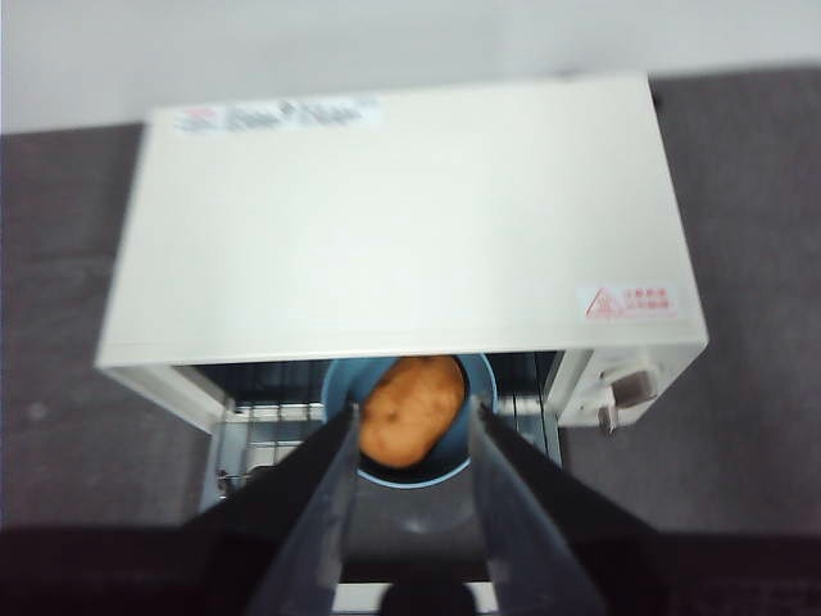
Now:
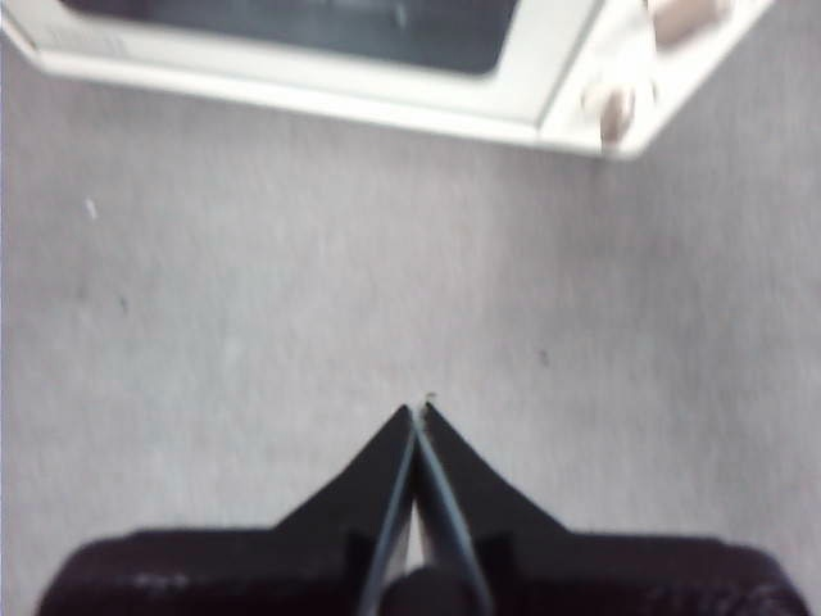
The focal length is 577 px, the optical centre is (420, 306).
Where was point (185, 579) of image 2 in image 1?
on the gripper
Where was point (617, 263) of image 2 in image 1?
[642, 501]
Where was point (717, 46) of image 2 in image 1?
[661, 384]
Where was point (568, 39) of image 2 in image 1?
[562, 386]
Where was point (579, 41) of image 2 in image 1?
[569, 387]
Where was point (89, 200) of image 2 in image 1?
hidden
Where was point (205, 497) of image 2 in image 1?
out of view
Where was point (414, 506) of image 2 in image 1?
on the gripper
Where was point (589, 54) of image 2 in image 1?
[578, 392]
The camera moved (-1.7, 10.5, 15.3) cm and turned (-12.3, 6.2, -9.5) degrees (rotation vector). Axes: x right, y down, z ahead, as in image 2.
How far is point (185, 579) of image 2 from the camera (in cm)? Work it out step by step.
Match in image 1: it moves with the camera, so can't triangulate
Depth ~ 5.3 cm
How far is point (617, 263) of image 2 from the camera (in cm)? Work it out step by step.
Match in image 1: (642, 501)
Lens distortion: small
Without the rotation = (642, 501) rotated by (12.3, -6.2, 9.5) degrees = (542, 393)
Disparity in y = 393 - 263 = 130 px
Pixels from centre = 393 - 306 = 87 px
Depth = (focal length * move down - pixels from centre * move ahead) / disparity = (577 * 10.5 - 87 * 15.3) / 130 = (6058.5 - 1331.1) / 130 = 4727.4 / 130 = 36.4 cm
